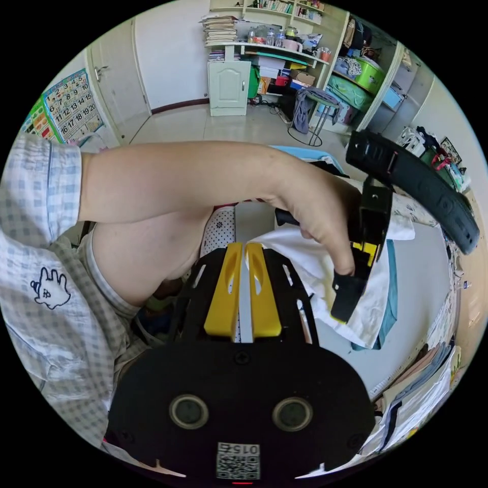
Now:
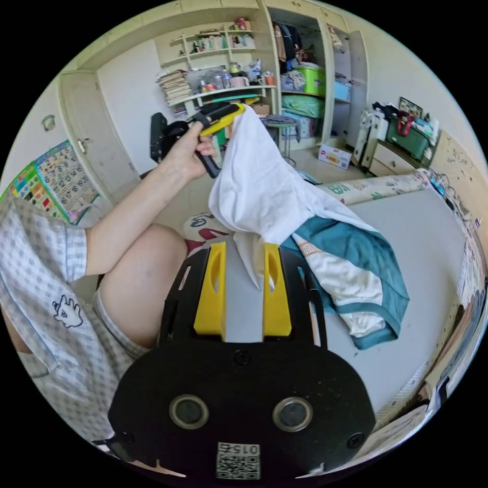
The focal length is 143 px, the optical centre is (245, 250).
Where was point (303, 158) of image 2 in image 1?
[330, 140]
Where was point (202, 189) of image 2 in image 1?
[216, 139]
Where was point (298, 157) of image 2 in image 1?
[326, 138]
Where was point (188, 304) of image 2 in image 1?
on the gripper
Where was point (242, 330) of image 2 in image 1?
[241, 312]
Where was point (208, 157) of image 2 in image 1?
moved
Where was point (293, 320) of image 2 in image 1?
on the gripper
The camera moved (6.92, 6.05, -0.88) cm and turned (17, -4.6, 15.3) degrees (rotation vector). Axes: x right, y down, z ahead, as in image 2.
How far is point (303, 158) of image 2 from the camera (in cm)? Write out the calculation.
Match in image 1: (330, 140)
Lens distortion: too large to triangulate
Estimated depth ≈ 188.6 cm
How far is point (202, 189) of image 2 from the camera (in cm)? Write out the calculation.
Match in image 1: (216, 139)
Lens distortion: too large to triangulate
Estimated depth ≈ 172.7 cm
